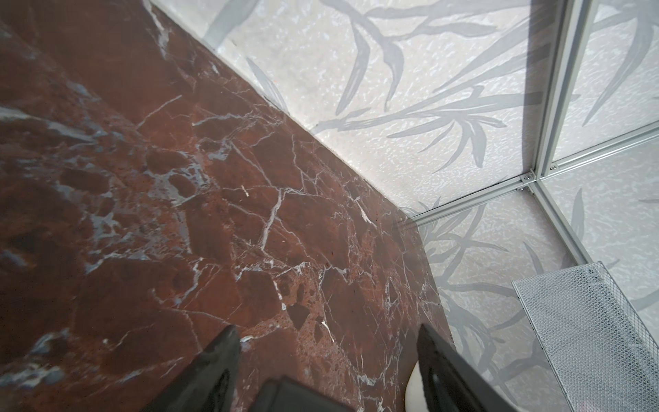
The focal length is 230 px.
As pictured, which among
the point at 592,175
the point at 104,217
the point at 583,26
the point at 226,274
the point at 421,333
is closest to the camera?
the point at 421,333

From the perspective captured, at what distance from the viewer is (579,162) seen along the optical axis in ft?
2.19

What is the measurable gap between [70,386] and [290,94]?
0.37 metres

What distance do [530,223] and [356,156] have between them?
60.0 centimetres

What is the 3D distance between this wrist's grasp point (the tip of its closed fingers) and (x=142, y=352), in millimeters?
113

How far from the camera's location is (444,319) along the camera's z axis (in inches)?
26.77

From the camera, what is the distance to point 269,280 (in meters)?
0.22

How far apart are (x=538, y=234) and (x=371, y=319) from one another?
0.66 meters

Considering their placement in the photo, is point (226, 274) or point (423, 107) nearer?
point (226, 274)

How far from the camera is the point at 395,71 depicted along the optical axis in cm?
37.8

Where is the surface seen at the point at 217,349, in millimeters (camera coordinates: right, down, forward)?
(-37, 46, 78)

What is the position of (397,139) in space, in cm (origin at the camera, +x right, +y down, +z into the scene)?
(15.3, -13.5, 51.6)

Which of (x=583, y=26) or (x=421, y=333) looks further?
(x=583, y=26)

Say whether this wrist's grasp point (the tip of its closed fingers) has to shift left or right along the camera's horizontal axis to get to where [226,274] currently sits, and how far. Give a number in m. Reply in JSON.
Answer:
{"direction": "left", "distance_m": 0.082}

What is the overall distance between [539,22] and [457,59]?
0.12 meters

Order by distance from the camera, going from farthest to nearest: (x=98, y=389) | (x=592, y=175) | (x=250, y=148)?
(x=592, y=175) → (x=250, y=148) → (x=98, y=389)

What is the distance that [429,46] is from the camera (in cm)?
35.2

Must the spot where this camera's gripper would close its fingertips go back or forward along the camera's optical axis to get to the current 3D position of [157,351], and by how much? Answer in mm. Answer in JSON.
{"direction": "forward", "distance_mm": 41}

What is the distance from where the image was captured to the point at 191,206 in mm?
183

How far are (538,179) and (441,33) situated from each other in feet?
2.01

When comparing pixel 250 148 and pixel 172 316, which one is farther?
pixel 250 148

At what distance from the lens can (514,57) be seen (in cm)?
39.0

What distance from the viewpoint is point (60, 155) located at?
132mm

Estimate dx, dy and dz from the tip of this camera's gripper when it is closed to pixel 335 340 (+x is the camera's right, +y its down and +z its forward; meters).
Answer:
(0.009, 0.093, 0.170)

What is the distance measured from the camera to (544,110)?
47.4 centimetres

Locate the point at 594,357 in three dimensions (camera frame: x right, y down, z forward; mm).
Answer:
(613, 330, 532)

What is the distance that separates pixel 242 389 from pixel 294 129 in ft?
1.00
